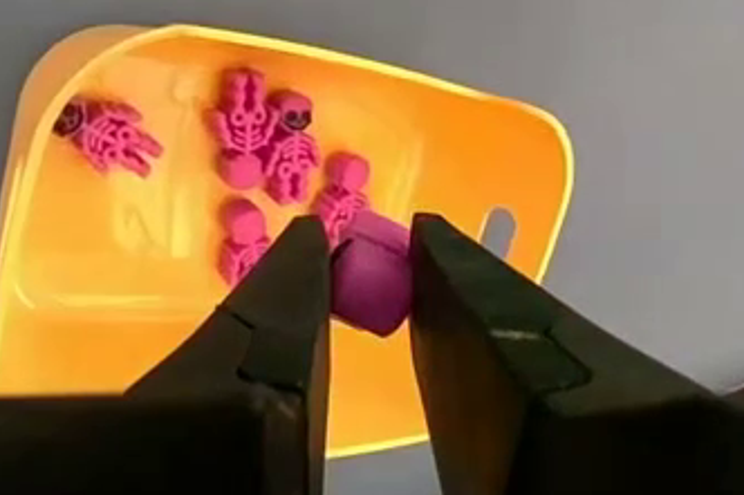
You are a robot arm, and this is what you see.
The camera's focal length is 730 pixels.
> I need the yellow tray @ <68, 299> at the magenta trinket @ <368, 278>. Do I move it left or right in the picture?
Right.
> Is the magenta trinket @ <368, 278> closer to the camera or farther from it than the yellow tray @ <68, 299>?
Closer.
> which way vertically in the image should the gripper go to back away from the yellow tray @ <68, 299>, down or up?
Up.
